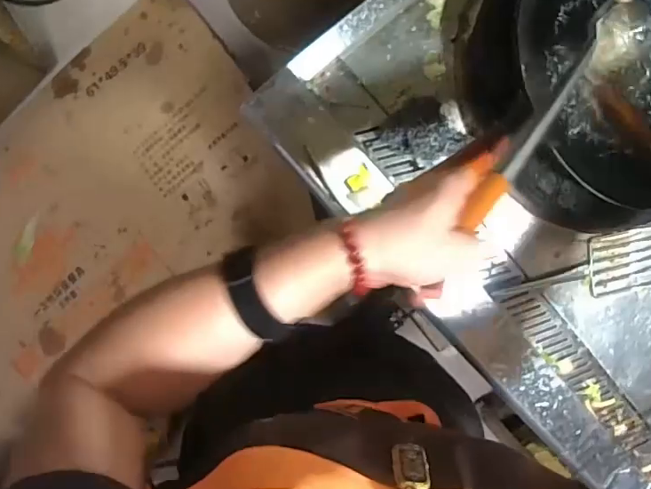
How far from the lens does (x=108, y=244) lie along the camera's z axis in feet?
4.656

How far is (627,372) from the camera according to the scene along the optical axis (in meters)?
0.726

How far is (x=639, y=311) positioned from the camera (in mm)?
712

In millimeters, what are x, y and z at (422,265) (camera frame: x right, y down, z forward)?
(63, 14, 352)

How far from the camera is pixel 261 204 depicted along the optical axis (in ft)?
4.719

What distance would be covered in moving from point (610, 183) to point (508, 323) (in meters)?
0.222

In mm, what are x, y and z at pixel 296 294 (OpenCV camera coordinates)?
(-18, 31, 338)

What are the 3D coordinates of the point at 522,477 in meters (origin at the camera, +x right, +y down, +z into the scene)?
(0.114, 0.144, 0.293)

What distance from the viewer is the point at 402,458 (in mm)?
298

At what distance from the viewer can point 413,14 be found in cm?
65.1

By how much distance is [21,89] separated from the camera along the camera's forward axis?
1273mm

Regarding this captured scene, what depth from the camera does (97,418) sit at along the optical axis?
0.916 ft

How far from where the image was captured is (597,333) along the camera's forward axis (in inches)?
28.06
